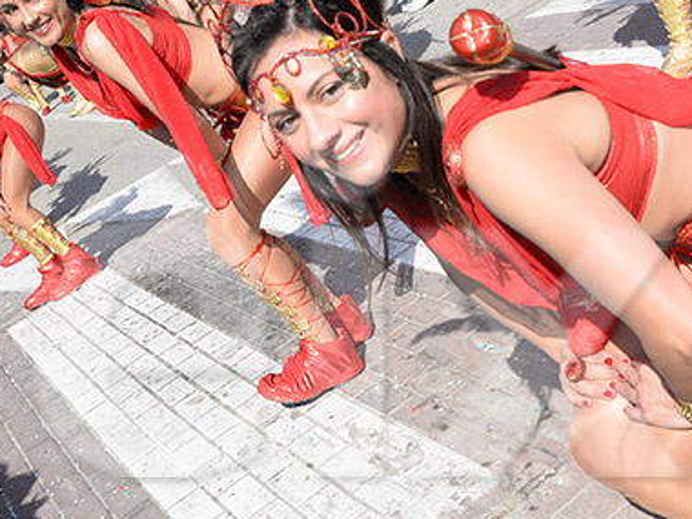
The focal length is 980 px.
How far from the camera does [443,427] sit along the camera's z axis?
11.6 ft

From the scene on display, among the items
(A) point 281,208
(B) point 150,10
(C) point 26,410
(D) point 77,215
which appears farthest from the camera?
(D) point 77,215

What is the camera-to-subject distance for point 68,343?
6.07m

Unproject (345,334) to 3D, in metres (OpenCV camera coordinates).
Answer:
(0.01, 0.31, 4.20)

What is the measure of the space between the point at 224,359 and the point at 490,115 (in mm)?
3317

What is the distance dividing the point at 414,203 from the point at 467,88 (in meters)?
0.34

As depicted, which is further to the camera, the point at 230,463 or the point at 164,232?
the point at 164,232

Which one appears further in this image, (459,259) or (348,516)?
(348,516)

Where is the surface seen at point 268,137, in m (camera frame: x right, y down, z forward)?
(-0.27, -0.45, 3.69)

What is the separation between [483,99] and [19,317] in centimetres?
568

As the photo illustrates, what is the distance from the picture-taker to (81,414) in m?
5.08

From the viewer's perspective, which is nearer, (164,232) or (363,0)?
(363,0)

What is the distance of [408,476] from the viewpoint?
338 cm

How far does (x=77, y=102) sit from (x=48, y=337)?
895cm

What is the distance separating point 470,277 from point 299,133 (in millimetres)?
643

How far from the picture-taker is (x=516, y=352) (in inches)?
146

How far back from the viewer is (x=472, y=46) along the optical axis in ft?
6.16

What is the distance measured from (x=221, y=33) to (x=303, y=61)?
656 millimetres

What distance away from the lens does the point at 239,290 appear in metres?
5.64

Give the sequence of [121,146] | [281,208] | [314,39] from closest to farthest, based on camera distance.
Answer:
[314,39], [281,208], [121,146]

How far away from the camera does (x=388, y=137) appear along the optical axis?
2056 mm

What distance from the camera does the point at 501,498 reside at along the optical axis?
9.92 ft

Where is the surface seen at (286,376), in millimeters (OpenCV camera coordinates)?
(-225, 470, 4159)
